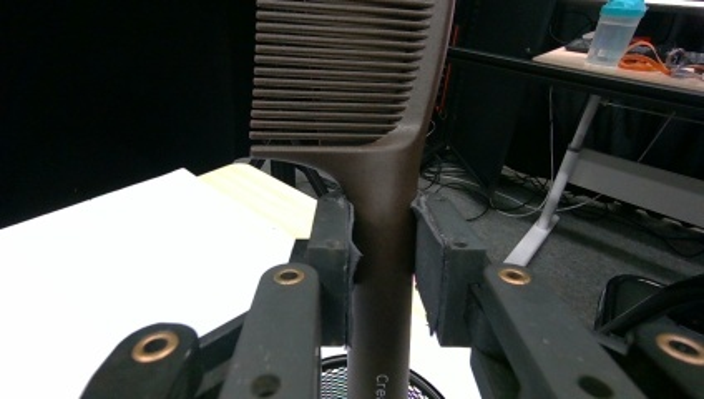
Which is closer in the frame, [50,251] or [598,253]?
[50,251]

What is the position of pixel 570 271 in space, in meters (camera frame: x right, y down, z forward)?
(0.806, 0.269, 1.321)

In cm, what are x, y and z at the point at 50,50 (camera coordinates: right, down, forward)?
(-57.3, -28.2, 68.3)

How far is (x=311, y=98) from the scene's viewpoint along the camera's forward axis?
0.078 m

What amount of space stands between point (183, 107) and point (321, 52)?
39.56 inches

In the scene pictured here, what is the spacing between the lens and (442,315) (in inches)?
3.01

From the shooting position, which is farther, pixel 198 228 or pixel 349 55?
pixel 198 228

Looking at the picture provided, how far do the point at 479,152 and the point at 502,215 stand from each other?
30.4cm

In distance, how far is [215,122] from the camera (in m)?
1.054

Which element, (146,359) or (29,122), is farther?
(29,122)

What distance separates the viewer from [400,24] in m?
0.076

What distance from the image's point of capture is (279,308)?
5.9 centimetres

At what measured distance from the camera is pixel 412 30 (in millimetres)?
77

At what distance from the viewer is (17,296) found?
30.8 cm

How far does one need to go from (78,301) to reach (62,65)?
0.627 metres

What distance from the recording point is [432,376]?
267mm

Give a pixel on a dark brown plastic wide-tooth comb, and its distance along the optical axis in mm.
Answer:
[366, 125], 79 mm
